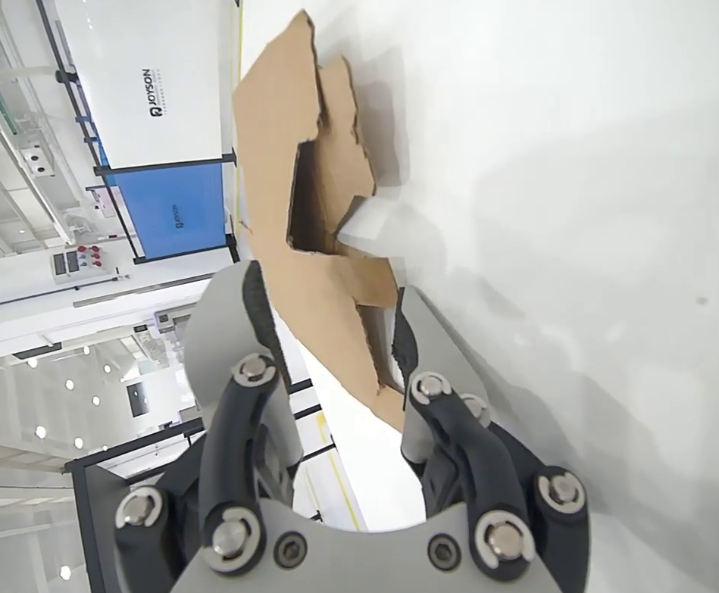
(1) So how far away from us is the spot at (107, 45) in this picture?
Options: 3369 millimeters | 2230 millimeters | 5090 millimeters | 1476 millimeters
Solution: 2230 millimeters
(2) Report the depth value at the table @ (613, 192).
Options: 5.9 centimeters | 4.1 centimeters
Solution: 5.9 centimeters
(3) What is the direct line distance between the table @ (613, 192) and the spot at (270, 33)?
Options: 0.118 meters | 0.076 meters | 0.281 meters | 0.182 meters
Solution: 0.182 meters
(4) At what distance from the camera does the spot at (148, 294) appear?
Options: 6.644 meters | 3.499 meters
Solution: 3.499 meters
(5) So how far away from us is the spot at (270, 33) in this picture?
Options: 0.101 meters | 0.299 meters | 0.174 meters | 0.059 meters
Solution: 0.174 meters
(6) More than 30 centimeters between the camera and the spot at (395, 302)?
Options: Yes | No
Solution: No
